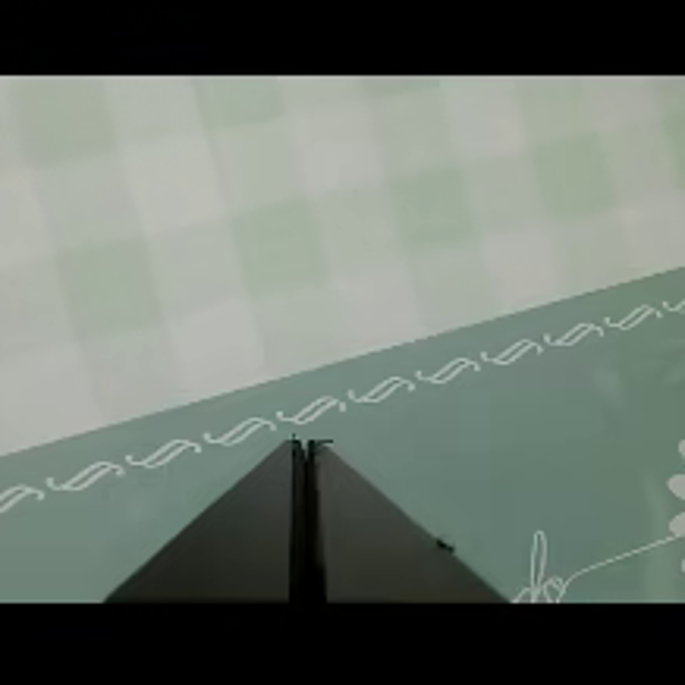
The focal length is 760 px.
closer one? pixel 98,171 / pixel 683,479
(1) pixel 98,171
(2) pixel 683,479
1

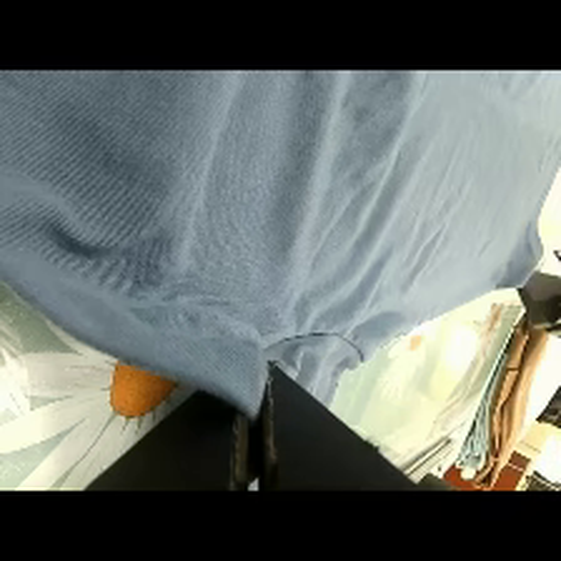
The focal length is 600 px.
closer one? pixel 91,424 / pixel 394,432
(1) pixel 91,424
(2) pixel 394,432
1

